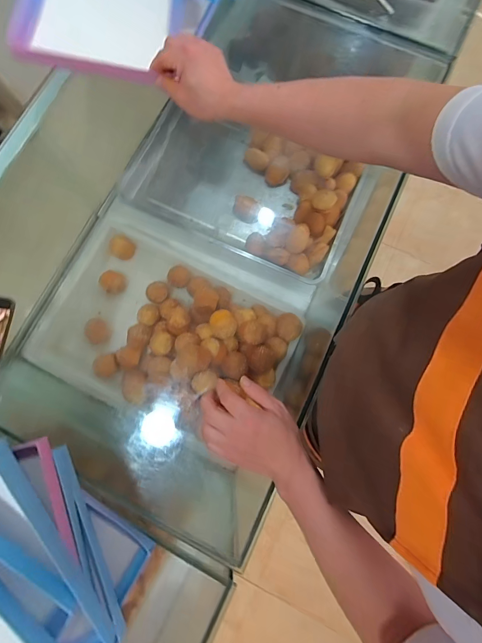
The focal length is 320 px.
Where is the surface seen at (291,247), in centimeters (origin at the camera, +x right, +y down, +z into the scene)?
(12.5, -19.4, 80.4)

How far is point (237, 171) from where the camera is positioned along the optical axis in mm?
873

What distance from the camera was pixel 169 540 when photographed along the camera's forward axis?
1.485 feet

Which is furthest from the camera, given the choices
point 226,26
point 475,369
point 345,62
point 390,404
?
point 226,26

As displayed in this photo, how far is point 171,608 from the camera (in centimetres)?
80.8

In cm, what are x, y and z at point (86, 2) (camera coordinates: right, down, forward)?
(-27.0, -55.8, 49.9)

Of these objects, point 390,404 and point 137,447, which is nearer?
point 390,404

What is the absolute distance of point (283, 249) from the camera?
805mm

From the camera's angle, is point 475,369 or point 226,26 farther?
point 226,26

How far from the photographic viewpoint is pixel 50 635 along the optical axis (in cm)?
29.8

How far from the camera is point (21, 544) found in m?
0.320

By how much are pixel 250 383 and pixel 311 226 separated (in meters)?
0.506

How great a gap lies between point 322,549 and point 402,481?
0.183 meters

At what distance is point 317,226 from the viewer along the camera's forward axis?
79.9 centimetres

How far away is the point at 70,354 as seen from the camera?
76.3 centimetres

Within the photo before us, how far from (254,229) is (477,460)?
2.448ft

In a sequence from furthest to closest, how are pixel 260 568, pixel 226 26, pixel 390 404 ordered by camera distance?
pixel 260 568, pixel 226 26, pixel 390 404

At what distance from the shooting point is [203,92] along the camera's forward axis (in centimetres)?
40.3

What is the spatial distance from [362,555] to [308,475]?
0.088 m

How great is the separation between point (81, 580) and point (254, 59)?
1278 mm

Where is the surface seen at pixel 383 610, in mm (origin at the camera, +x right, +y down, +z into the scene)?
(137, 279, 343)

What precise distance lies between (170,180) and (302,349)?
1.920 feet

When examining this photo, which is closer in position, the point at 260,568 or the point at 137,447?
the point at 137,447
